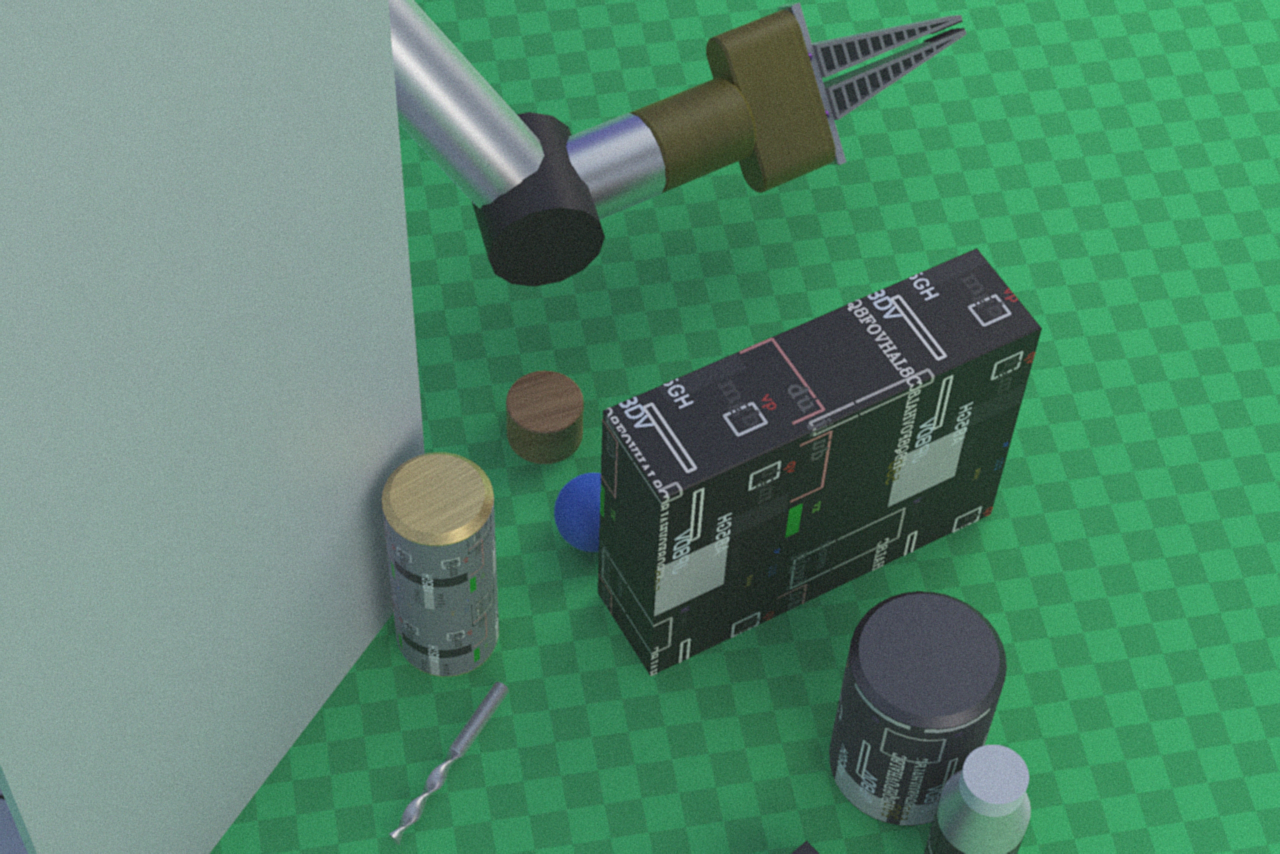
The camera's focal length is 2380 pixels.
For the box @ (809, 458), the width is 24 centimetres.
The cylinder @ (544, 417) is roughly 4 centimetres across.
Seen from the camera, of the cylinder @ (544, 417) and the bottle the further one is the cylinder.
